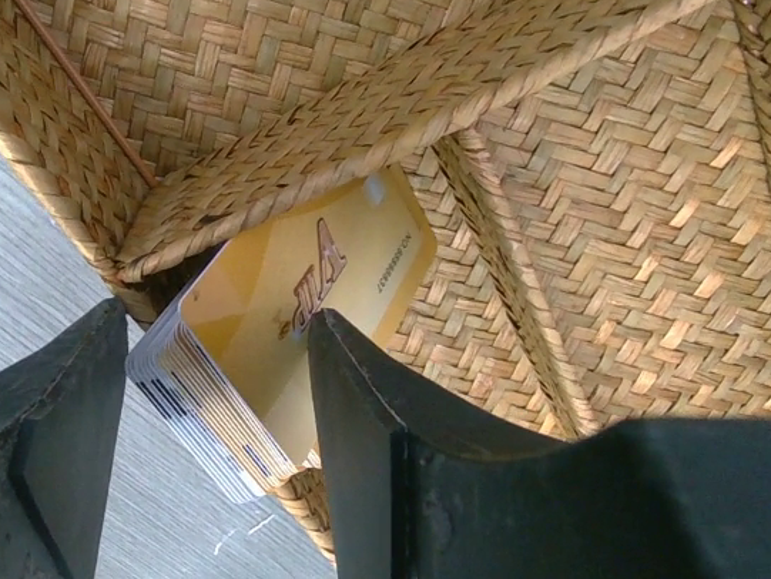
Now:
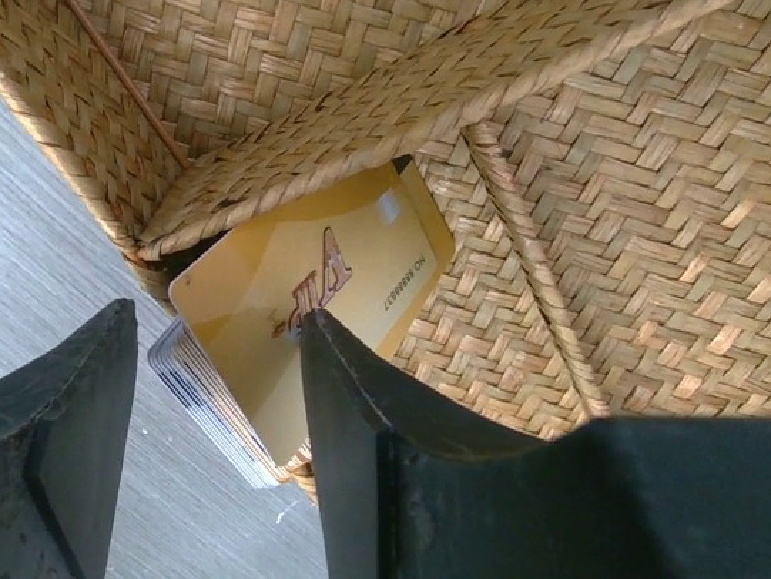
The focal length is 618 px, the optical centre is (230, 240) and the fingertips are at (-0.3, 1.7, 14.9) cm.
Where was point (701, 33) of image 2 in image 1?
[647, 44]
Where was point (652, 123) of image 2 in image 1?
[606, 129]
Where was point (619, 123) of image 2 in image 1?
[576, 130]
